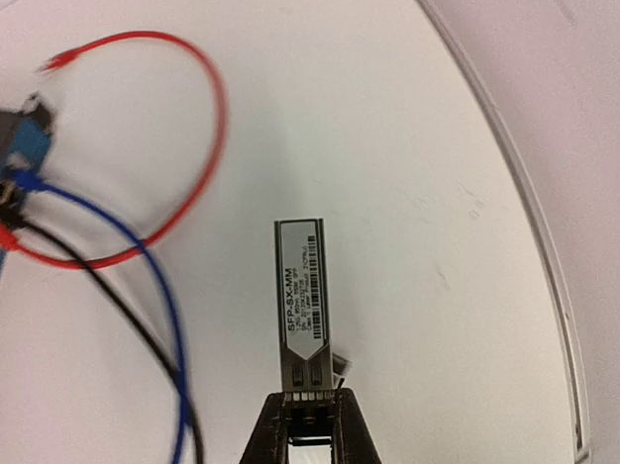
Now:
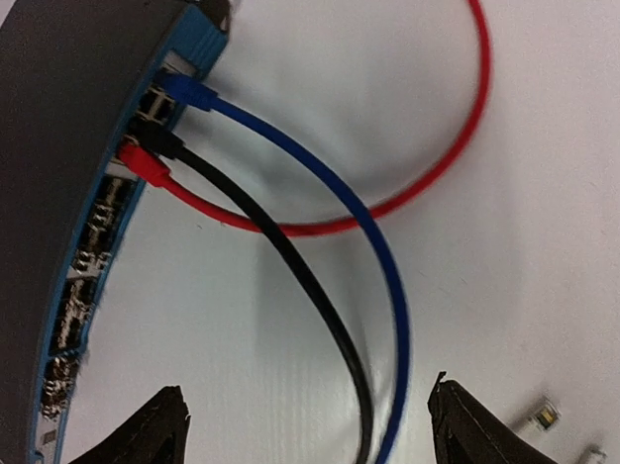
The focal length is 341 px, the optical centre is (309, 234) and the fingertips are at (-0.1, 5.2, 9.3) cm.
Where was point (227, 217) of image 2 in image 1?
[61, 262]
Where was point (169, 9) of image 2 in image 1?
[11, 121]
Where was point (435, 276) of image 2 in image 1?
[202, 275]
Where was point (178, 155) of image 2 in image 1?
[26, 225]
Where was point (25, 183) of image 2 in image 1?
out of view
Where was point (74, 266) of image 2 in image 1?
out of view
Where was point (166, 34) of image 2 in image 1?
[8, 141]
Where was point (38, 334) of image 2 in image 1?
out of view
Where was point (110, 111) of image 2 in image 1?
out of view
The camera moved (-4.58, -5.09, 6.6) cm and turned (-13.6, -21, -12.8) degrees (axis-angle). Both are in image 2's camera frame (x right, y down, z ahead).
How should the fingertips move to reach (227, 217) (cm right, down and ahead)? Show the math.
Match in image 1: (61, 262)
Lens distortion: large, but it has little effect on this depth
With the camera's turn undone = (61, 262) rotated by (13.6, 21, 12.8) degrees = (222, 147)
Parallax in y = 147 − 217 = -70 px
Pixels from centre = 147 − 234 = -87 px
Depth = (focal length × move down − pixels from centre × move ahead) / parallax = (341 × (-5.09) − (-87) × 6.6) / (-70) = (-1735.69 − (-574.2)) / (-70) = -1161.49 / (-70) = 16.6 cm
Right of the camera = (x − centre x) × depth / focal length = (227 − 309) × 16.6 / 341 = -4.0 cm
Down from the camera = (y − centre y) × depth / focal length = (217 − 234) × 16.6 / 341 = -0.8 cm
From the fingertips = (right, down, depth) − fingertips = (-4.0, -0.8, 16.6) − (-0.1, 5.2, 9.3) = (-3.9, -6.0, 7.3) cm
Would the fingertips close on that exact spot? no
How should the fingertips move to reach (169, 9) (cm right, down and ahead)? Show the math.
Match in image 1: (11, 121)
Lens distortion: too large to triangulate
Estimated depth ≈ 14.1 cm
Right of the camera ≈ -7.3 cm
Down from the camera ≈ -11.8 cm
From the fingertips = (right, down, depth) − fingertips = (-7.3, -11.8, 14.1) − (-0.1, 5.2, 9.3) = (-7.2, -17.0, 4.8) cm
Would the fingertips close on that exact spot? no
